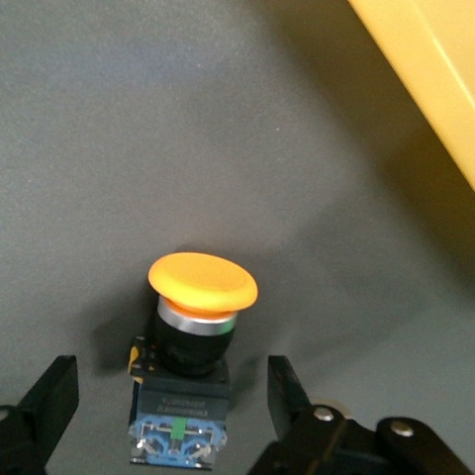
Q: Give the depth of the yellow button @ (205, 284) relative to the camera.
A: around 135 mm
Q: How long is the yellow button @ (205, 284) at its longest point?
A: around 40 mm
